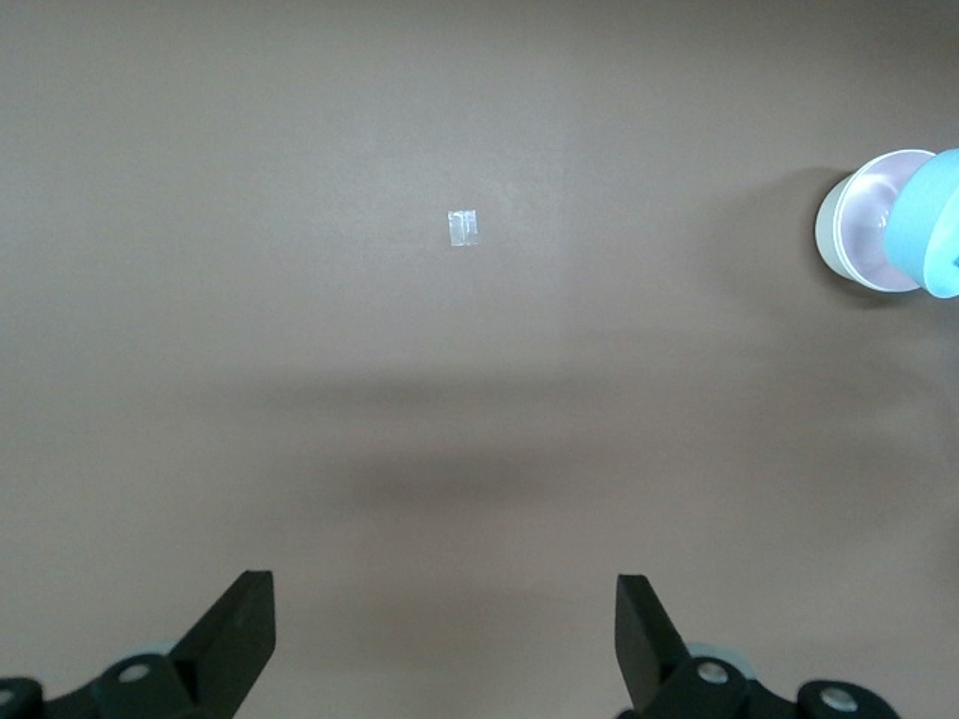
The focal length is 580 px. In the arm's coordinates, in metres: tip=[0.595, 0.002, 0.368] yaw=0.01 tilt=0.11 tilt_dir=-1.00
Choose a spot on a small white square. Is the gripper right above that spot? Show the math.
Small white square: pixel (465, 232)
Going straight down, the gripper lands at: (449, 361)
Offset right in the picture ≈ 0.018 m
Offset up in the picture ≈ 0.115 m
Picture right, in the arm's axes = (cos(yaw), sin(yaw)) = (cos(0.01), sin(0.01)) = (1.000, 0.010)
Picture up, in the arm's axes = (-sin(yaw), cos(yaw)) = (-0.010, 1.000)
Move = offset right * picture right + offset up * picture up = 0.018 * (1.000, 0.010) + 0.115 * (-0.010, 1.000) = (0.017, 0.115) m
Target = tip + move = (0.595, 0.002) + (0.017, 0.115) = (0.612, 0.117) m
Distance to move = sqrt(0.017^2 + 0.115^2) = 0.116 m
Lined up (within 0.02 m)? 0.116 >= 0.02, so no
